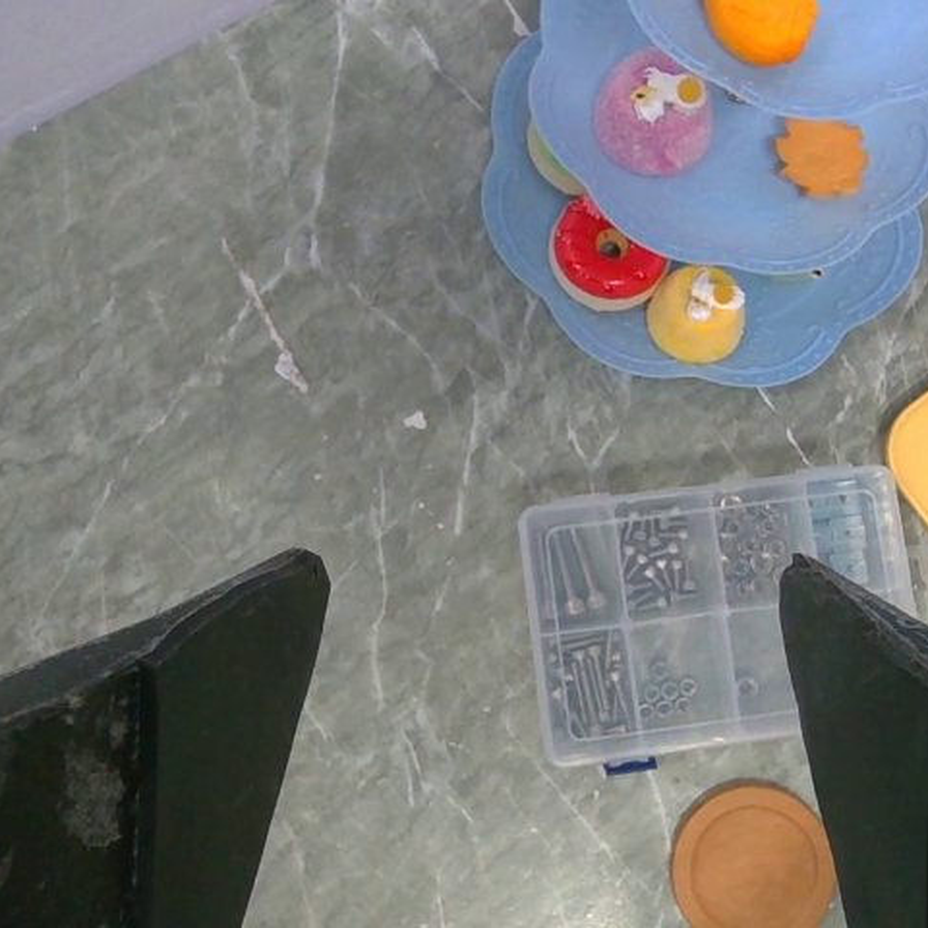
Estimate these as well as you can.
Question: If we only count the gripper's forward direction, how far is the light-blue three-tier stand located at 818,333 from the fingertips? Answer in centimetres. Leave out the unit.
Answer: 28.6

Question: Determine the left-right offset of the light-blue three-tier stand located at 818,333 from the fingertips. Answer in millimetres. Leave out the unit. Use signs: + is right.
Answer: +140

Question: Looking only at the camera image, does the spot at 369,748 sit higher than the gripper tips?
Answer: no

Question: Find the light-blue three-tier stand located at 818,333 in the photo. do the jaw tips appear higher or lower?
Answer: lower

